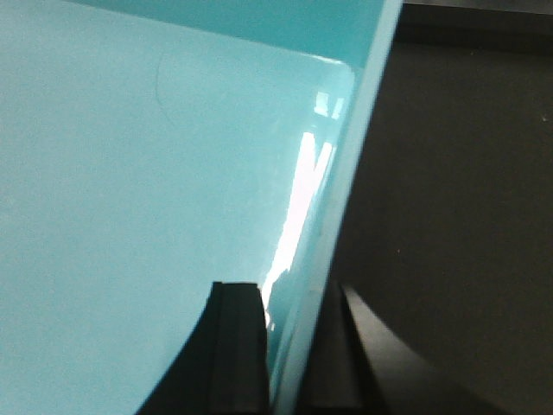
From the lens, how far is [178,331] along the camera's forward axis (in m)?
0.175

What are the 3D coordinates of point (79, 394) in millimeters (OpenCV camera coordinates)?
(-77, 79, 169)

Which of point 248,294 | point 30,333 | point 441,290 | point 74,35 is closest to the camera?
point 248,294

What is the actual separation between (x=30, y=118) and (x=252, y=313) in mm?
173

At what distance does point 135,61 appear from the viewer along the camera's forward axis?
8.42 inches

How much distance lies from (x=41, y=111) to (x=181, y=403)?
0.617 feet

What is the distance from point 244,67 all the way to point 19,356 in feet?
0.525

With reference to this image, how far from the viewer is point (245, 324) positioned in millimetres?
91

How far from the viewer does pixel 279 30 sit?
199mm

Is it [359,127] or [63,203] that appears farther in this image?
[63,203]

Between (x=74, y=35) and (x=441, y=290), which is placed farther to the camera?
(x=441, y=290)

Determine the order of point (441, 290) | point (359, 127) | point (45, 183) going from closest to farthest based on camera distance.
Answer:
1. point (359, 127)
2. point (45, 183)
3. point (441, 290)

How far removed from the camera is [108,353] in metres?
0.177

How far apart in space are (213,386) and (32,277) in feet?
0.489

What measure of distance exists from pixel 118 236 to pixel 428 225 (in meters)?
0.445

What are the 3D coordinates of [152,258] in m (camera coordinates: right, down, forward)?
(-0.053, 0.028, 0.188)

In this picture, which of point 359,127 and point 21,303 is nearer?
point 359,127

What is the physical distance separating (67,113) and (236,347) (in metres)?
0.171

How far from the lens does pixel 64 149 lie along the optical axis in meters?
0.205

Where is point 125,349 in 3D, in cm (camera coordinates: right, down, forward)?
(-6.1, 6.4, 17.7)

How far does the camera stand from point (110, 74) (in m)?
0.214

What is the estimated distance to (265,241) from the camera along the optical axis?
0.602 feet

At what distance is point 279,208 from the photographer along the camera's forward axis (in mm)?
188
